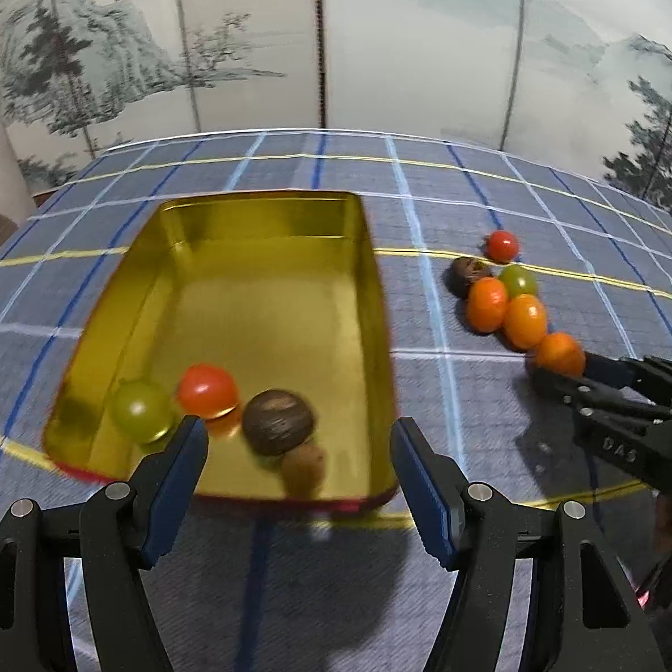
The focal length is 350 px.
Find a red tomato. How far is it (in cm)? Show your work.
Position in the image: (206, 390)
Edge pixels: (179, 382), (238, 402)
Size in pixels = √((238 − 179)² + (402 − 382)²) = 62 px
True size ≈ 3.4 cm
Distance from the camera = focal length × true size ÷ size in pixels = 350 × 3.4 ÷ 62 = 19.2 cm
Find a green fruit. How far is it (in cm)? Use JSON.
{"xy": [140, 409], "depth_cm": 17.0}
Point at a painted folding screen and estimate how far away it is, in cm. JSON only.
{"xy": [353, 49], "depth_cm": 62.9}
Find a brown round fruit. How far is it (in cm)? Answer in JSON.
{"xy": [277, 421], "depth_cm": 16.7}
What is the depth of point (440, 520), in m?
0.066
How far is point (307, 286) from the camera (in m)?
0.268
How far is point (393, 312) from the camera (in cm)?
24.8
